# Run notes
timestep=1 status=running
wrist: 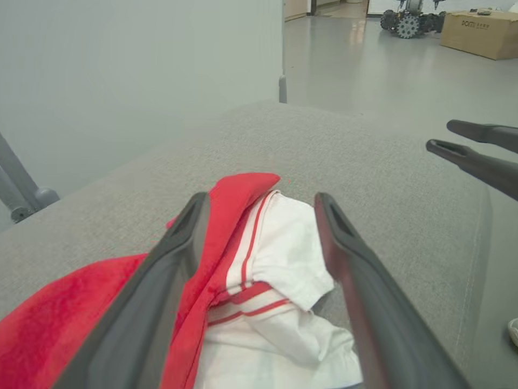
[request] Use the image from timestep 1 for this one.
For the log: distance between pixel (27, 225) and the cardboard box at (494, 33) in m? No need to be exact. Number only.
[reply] 2.8
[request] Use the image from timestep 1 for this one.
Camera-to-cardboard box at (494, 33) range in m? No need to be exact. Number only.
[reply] 1.9
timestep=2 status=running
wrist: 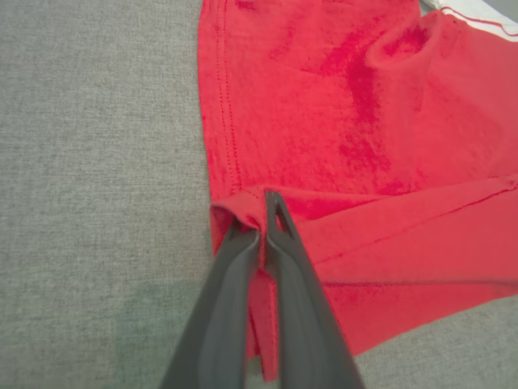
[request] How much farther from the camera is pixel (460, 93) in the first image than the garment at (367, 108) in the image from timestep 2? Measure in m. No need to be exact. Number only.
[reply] 1.4
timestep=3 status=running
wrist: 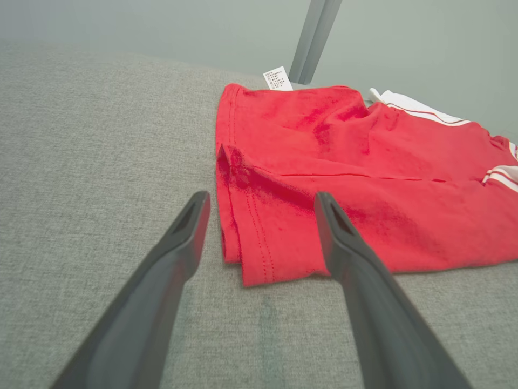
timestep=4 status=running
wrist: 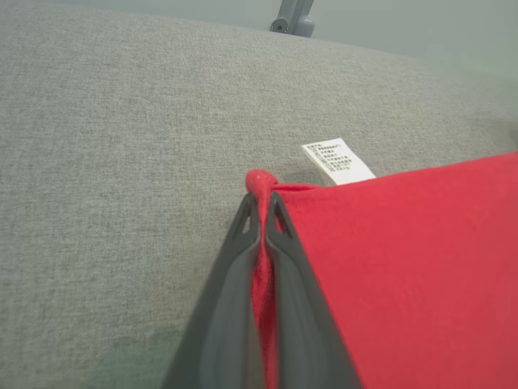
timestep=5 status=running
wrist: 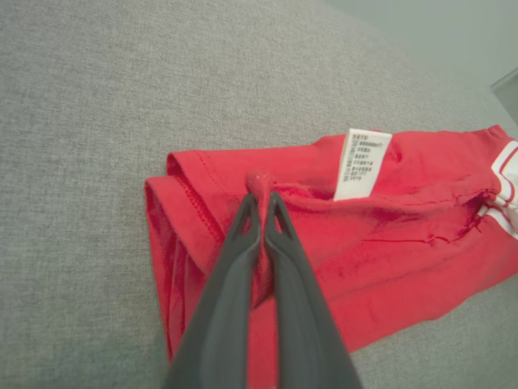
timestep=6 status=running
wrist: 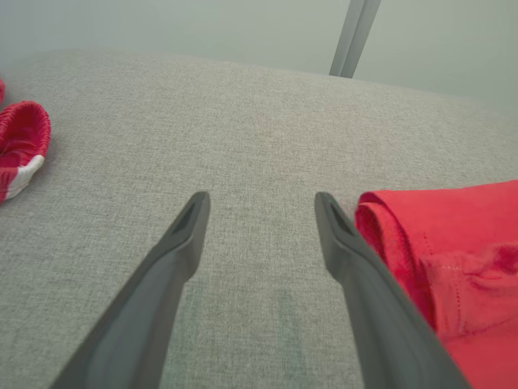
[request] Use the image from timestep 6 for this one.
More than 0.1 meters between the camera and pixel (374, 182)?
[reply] yes
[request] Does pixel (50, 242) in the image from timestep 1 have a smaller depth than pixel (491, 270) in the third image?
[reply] no
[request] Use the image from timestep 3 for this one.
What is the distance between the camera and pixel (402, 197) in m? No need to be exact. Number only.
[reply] 0.2
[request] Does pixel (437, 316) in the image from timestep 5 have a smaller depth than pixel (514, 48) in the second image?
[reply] yes
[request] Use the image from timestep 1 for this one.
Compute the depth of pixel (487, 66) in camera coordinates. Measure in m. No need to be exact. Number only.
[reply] 1.9
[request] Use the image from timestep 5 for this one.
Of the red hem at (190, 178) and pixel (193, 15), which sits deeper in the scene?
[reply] pixel (193, 15)
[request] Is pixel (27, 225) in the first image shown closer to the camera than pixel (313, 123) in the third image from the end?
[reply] no
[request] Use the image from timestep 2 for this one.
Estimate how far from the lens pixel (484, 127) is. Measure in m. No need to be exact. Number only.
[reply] 0.2
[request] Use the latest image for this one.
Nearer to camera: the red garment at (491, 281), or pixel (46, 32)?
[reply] red garment at (491, 281)
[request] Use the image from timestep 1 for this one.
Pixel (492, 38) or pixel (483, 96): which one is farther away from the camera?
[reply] pixel (492, 38)
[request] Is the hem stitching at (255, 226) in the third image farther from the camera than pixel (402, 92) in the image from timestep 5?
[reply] no
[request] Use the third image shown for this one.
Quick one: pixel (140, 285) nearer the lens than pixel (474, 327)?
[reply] yes
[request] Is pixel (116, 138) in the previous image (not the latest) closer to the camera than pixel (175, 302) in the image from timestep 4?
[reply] no
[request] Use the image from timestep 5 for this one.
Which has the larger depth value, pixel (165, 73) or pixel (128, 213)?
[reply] pixel (165, 73)
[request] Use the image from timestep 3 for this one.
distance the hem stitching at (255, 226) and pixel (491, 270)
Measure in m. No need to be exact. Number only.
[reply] 0.2
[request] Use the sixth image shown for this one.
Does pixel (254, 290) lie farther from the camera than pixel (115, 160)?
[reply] no
